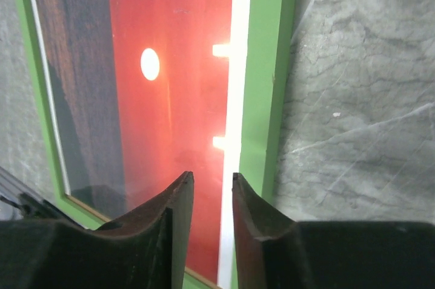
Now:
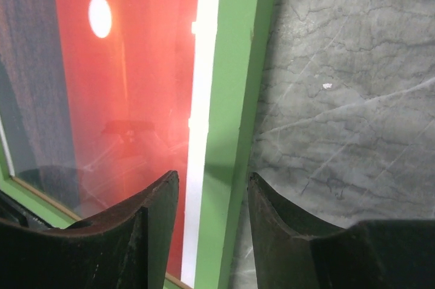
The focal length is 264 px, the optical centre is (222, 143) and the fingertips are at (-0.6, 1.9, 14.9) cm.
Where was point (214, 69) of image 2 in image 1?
[244, 104]
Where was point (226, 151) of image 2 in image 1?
[255, 169]
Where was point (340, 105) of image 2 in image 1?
[348, 130]
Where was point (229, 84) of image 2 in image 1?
[257, 116]
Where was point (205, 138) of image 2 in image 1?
[238, 158]
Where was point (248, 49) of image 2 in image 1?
[271, 88]
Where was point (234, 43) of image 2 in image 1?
[260, 84]
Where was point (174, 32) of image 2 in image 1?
[210, 76]
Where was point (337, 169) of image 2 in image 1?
[349, 182]
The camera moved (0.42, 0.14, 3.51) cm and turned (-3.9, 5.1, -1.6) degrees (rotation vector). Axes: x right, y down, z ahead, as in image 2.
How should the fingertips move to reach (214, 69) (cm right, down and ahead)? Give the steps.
In image 1: (244, 104)
Lens distortion: small
Corrected for the turn = (244, 104) rotated by (3.9, -5.1, 1.6) degrees = (222, 86)
Parallax in y = 86 − 69 = 17 px
Pixels from centre = 86 − 143 = -57 px
Depth = (focal length × move down − pixels from centre × move ahead) / parallax = (264 × 0.14 − (-57) × 3.51) / 17 = (36.96 − (-200.07)) / 17 = 237.03 / 17 = 13.9 cm
Right of the camera = (x − centre x) × depth / focal length = (214 − 222) × 13.9 / 264 = -0.4 cm
Down from the camera = (y − centre y) × depth / focal length = (69 − 143) × 13.9 / 264 = -3.9 cm
From the fingertips = (right, down, depth) − fingertips = (-0.4, -3.9, 13.9) − (-0.6, 1.9, 14.9) = (0.2, -5.8, -1.0) cm
If I closed now, would that point be between the fingertips? no
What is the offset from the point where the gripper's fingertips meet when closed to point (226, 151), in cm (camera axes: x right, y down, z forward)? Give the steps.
In image 1: (255, 169)
Lens distortion: small
Corrected for the turn = (255, 169) rotated by (3.9, -5.1, 1.6) degrees = (231, 151)
Parallax in x = 231 − 226 = 5 px, too small to triangulate
Estimated depth ≈ 15.4 cm
Right of the camera = (x − centre x) × depth / focal length = (226 − 222) × 15.4 / 264 = 0.2 cm
Down from the camera = (y − centre y) × depth / focal length = (151 − 143) × 15.4 / 264 = 0.5 cm
From the fingertips = (right, down, depth) − fingertips = (0.2, 0.5, 15.4) − (-0.6, 1.9, 14.9) = (0.8, -1.4, 0.5) cm
If I closed now, would that point be between the fingertips? maybe
